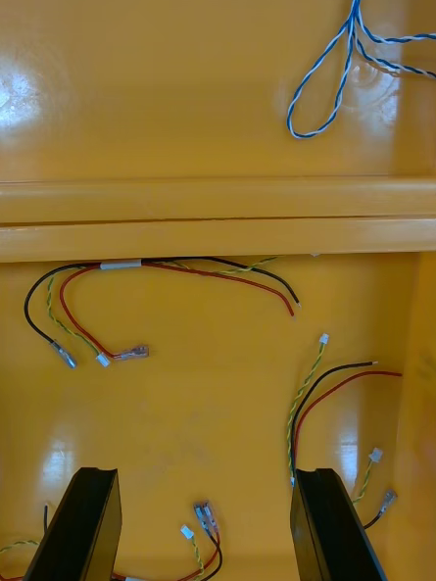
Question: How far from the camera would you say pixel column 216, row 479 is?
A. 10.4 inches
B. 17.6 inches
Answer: A. 10.4 inches

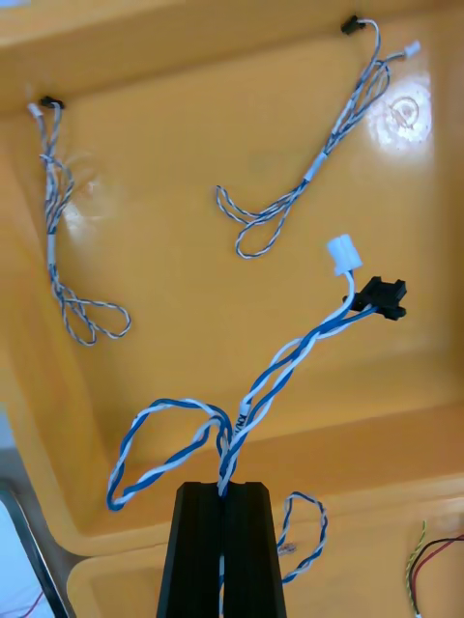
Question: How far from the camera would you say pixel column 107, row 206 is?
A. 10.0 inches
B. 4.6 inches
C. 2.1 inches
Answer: A. 10.0 inches

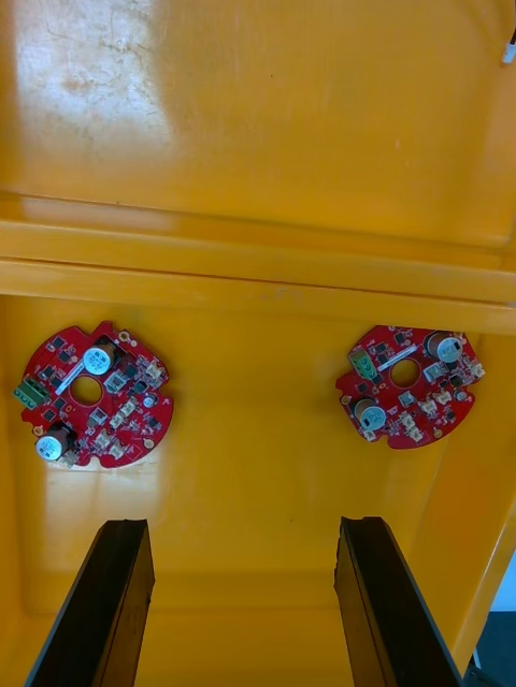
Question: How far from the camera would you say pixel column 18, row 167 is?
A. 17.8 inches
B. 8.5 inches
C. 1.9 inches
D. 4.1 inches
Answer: B. 8.5 inches

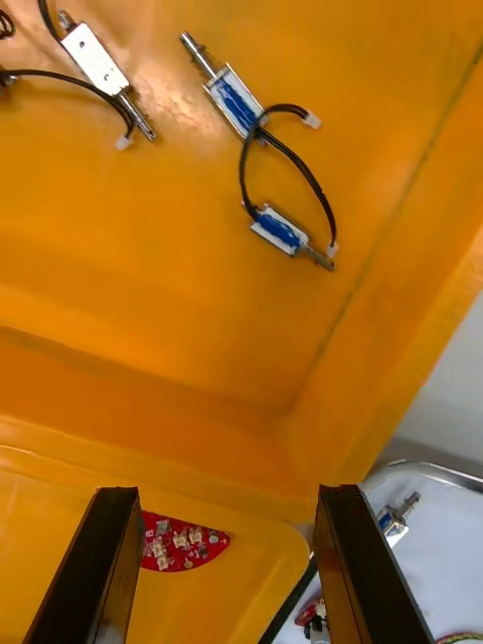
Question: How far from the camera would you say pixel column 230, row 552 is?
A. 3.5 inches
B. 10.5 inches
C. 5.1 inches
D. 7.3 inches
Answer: B. 10.5 inches

